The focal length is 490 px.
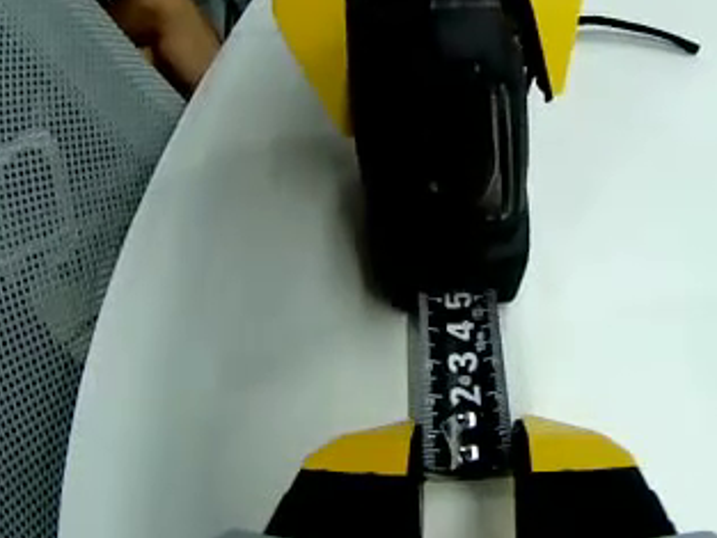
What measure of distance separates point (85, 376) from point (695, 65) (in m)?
0.32

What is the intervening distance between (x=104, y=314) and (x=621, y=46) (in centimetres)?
28.2

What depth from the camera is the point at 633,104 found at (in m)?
0.18

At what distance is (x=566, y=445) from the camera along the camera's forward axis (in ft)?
0.30

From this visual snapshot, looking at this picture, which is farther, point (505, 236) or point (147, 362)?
point (147, 362)

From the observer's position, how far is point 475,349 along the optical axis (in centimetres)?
13.0

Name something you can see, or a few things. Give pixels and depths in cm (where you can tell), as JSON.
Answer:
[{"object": "black cable", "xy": [642, 28]}, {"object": "case", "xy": [445, 131], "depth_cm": 10.7}]

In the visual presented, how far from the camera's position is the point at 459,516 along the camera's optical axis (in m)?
0.12

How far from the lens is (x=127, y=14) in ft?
2.39

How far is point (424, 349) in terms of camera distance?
133 millimetres

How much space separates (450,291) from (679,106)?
0.484 ft

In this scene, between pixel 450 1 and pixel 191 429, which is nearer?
pixel 450 1

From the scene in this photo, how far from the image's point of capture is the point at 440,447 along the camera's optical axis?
0.12m

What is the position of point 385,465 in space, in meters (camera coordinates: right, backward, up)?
(0.004, -0.090, -0.039)

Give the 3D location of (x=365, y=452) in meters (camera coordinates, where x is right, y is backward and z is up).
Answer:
(0.000, -0.095, -0.038)

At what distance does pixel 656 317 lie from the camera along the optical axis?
0.435 feet

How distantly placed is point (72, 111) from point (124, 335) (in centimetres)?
11.5

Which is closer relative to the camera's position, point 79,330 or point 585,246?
point 585,246
